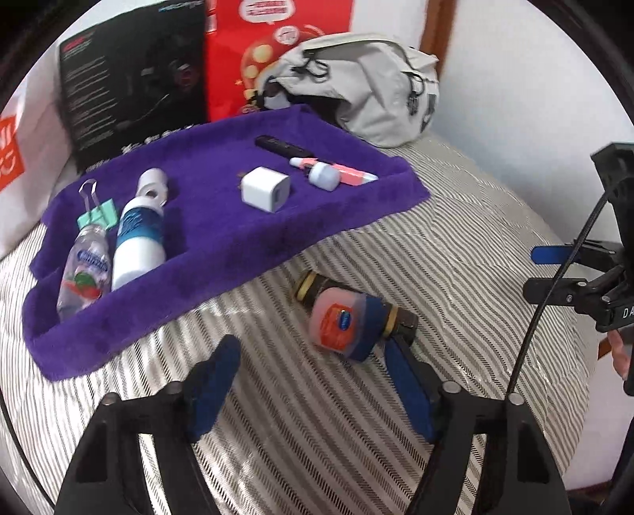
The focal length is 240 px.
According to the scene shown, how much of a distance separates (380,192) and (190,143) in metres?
0.224

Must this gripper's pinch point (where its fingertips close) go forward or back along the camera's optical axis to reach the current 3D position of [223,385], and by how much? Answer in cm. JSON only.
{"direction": "back", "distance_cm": 4.6}

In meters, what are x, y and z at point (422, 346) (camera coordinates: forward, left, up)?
(0.139, -0.070, -0.046)

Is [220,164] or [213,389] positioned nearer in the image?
[213,389]

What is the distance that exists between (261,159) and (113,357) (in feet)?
0.765

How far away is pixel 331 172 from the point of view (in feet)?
0.667

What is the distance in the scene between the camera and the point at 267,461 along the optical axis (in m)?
0.092

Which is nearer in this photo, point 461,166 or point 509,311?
point 509,311

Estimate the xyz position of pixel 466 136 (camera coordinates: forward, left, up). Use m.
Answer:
(0.495, -0.427, 0.385)

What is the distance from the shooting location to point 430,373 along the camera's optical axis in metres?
0.077

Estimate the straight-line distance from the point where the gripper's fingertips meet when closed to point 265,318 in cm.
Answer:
3.1

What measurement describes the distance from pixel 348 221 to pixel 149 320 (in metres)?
0.153

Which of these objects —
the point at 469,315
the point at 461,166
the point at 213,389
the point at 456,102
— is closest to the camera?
the point at 213,389

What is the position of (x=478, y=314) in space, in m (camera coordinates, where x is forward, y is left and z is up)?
(0.157, -0.129, -0.031)

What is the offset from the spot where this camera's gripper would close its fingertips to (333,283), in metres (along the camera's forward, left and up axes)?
(0.019, -0.013, 0.030)

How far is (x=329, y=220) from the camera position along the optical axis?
0.167 meters

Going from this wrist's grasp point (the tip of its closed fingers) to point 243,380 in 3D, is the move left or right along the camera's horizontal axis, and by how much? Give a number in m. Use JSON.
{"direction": "left", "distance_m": 0.037}

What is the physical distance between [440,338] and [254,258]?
0.428 ft

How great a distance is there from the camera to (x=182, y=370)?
115mm

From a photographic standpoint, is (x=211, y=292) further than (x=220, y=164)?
No

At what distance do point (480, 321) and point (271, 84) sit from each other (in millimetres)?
378

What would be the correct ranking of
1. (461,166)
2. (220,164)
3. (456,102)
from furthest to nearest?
(456,102) > (461,166) > (220,164)

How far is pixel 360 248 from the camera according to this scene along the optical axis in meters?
0.183

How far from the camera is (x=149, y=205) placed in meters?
0.140

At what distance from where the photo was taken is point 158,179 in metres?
0.171

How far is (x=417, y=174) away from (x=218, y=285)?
27.6cm

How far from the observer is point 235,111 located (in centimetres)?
27.7
